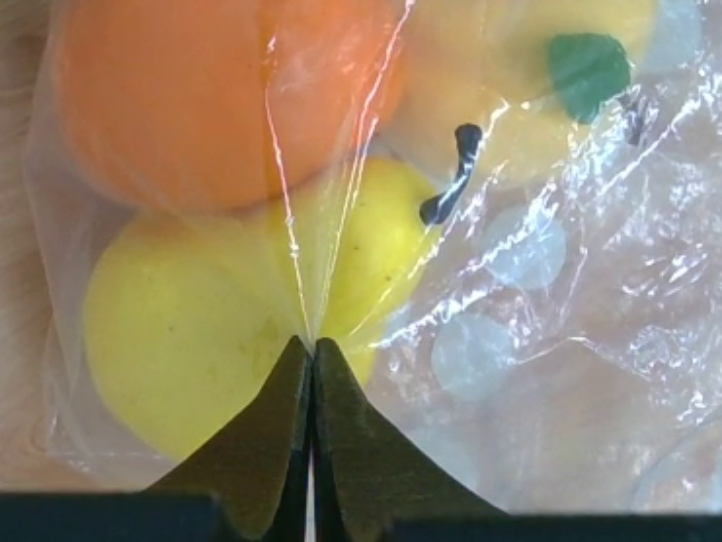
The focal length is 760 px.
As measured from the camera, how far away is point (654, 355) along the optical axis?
11.29 inches

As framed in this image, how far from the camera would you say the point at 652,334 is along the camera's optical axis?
0.286 m

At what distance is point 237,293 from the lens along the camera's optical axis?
0.157 metres

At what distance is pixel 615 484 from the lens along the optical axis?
28.3 centimetres

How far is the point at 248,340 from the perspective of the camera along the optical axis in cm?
15.7

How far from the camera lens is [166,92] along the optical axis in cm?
14.9

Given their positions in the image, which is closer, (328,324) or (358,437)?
(358,437)

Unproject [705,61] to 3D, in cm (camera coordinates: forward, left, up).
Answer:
(29.0, -12.9, 7.9)

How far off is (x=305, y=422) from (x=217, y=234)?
0.210 feet

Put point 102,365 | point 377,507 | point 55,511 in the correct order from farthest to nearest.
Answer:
point 102,365 > point 377,507 > point 55,511

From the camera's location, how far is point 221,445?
0.092 m

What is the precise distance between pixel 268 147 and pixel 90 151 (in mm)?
38

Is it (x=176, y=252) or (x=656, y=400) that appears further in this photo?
(x=656, y=400)

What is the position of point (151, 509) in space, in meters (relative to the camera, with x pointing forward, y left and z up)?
(0.033, 0.009, -0.010)

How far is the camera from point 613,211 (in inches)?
10.90

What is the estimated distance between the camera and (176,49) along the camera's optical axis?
0.485 ft

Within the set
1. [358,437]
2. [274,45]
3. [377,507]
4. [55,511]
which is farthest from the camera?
[274,45]

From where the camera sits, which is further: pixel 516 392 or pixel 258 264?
pixel 516 392

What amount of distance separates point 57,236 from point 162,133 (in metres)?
0.062

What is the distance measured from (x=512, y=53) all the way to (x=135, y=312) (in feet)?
0.364

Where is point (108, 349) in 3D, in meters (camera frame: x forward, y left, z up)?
(0.171, 0.058, -0.018)

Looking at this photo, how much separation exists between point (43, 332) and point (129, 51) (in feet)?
0.296

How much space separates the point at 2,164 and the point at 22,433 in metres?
0.073
